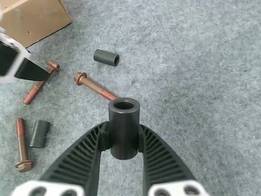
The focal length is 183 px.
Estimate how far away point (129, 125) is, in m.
0.115
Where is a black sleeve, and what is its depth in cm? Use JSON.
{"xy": [123, 118], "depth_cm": 11.2}
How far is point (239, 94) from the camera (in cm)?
23.2
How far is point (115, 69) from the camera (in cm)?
27.3
